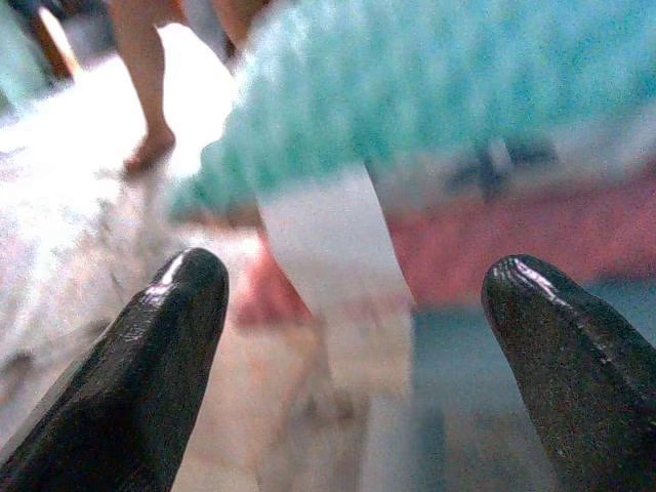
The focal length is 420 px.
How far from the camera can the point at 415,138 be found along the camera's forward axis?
15.1 centimetres

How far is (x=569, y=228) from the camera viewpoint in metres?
0.184

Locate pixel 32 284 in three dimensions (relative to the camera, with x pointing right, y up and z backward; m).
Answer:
(-0.604, -0.082, -0.840)

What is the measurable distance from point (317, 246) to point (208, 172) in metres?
0.051

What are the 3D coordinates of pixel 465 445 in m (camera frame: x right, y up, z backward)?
(0.150, -0.227, -0.471)

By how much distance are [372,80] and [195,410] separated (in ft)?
0.389

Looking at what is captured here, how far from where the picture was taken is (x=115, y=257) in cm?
86.6

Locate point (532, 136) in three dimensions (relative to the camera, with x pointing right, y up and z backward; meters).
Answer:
(0.074, 0.039, -0.154)

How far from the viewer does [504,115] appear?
0.148m

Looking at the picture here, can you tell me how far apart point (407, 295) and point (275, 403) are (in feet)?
1.380

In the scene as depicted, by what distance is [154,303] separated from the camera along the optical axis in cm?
7.3

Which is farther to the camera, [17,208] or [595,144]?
[17,208]

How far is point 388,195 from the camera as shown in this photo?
167 mm

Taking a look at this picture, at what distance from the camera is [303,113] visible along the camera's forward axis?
0.151 m

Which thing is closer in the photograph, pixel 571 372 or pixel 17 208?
pixel 571 372

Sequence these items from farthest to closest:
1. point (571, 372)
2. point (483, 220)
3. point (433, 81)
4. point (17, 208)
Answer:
1. point (17, 208)
2. point (483, 220)
3. point (433, 81)
4. point (571, 372)

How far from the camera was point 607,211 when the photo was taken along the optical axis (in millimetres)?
180

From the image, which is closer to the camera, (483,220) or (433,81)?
(433,81)

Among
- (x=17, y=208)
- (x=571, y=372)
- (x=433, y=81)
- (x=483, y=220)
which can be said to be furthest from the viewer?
(x=17, y=208)

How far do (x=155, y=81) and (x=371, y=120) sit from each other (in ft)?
3.663

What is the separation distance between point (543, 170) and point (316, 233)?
0.311 ft

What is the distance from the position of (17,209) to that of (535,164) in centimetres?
127.4

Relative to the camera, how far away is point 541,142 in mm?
156
